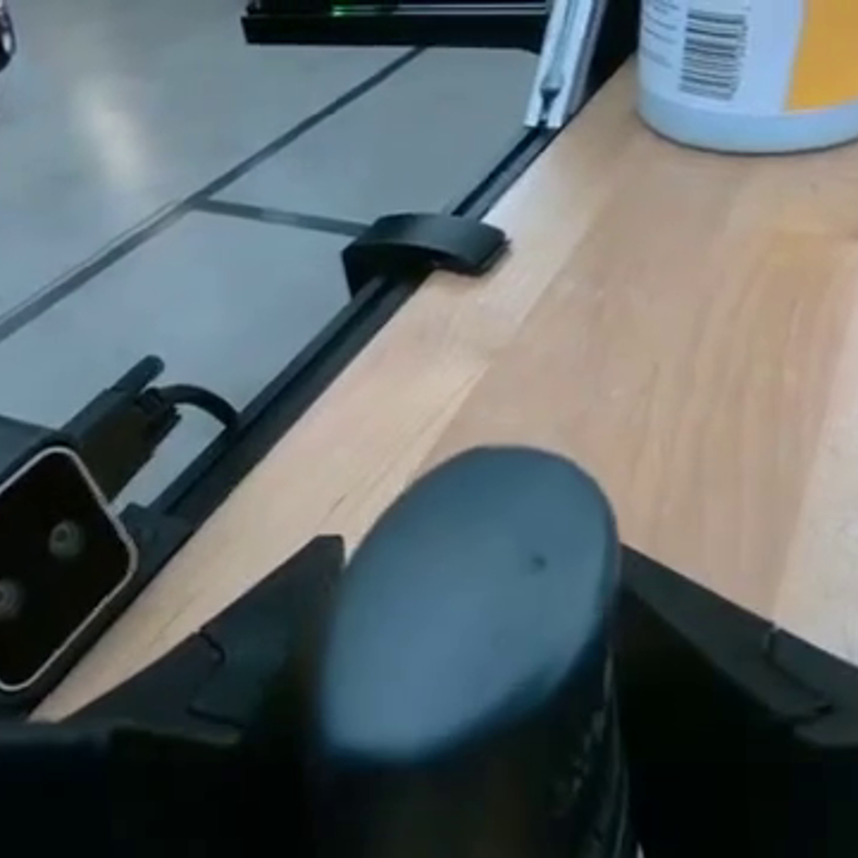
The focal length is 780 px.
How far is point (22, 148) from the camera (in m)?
2.988
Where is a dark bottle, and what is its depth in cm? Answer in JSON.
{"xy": [465, 751], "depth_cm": 6.0}
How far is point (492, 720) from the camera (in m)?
0.061
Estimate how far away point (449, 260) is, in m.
0.285
